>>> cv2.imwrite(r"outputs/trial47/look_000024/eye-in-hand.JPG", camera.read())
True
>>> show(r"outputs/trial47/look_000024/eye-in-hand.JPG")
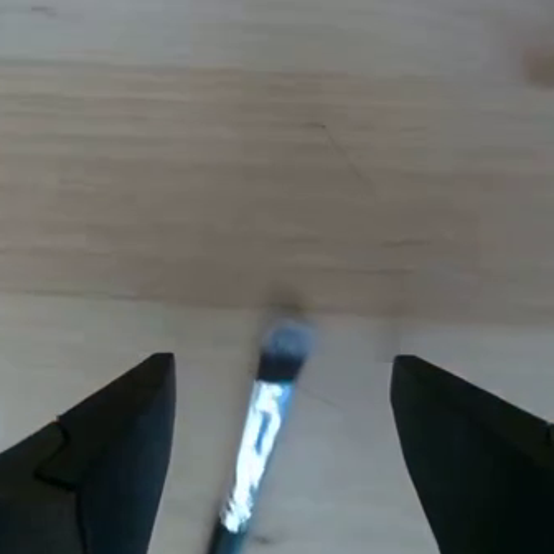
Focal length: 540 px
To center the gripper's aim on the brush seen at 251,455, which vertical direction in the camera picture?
Down
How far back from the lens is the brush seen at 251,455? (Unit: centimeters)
12.5 centimetres
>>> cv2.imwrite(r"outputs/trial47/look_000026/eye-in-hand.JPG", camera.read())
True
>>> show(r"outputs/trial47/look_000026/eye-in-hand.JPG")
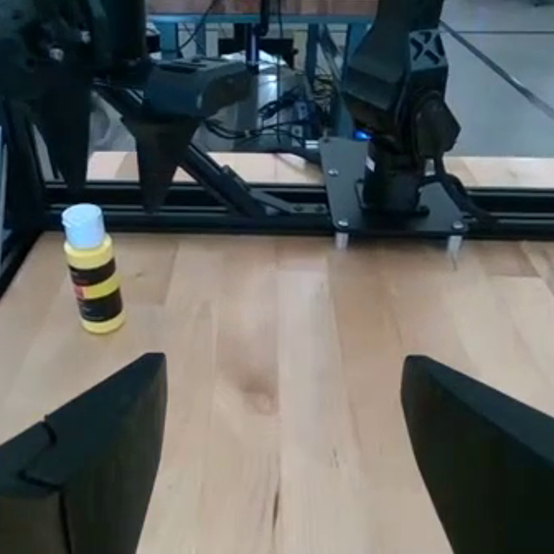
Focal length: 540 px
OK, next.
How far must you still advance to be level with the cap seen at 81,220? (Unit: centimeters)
26.2 centimetres
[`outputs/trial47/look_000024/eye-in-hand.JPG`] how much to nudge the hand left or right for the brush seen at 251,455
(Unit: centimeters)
Left 0.8 centimetres
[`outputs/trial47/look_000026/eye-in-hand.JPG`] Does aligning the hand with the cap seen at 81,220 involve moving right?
No
